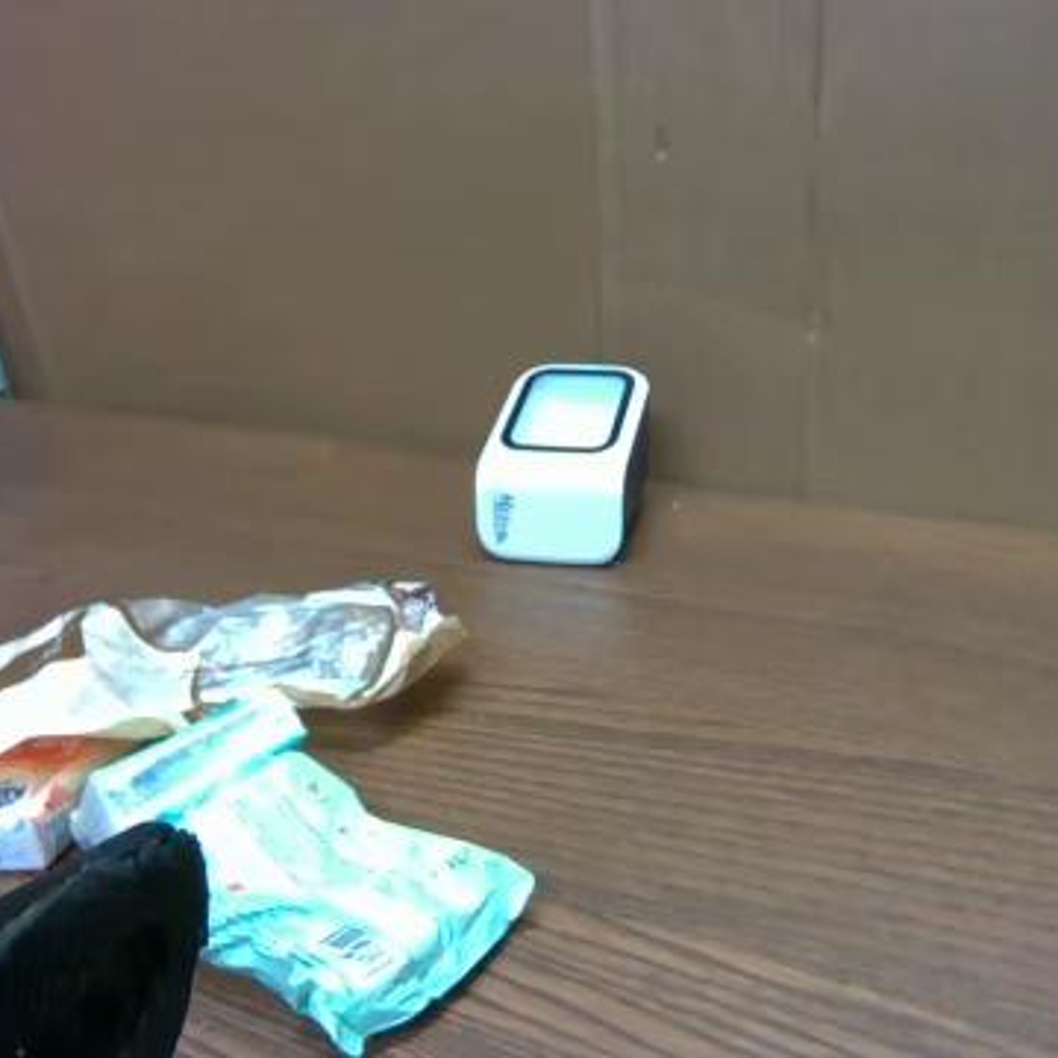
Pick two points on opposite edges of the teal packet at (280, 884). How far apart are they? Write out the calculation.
Real size ≈ 7.0 cm
Endpoints: (226, 965), (348, 785)
Apparent size = √((348 - 226)² + (965 - 785)²) = 217 px
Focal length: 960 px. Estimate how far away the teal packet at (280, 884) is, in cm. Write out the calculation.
Depth = focal length · real size / apparent size = 960 · 7.0 / 217 = 31.0 cm
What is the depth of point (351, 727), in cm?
42.7
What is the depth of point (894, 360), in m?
0.59
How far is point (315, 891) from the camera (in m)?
0.30
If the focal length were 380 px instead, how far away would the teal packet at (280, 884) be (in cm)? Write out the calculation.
Depth = focal length · real size / apparent size = 380 · 7.0 / 217 = 12.3 cm
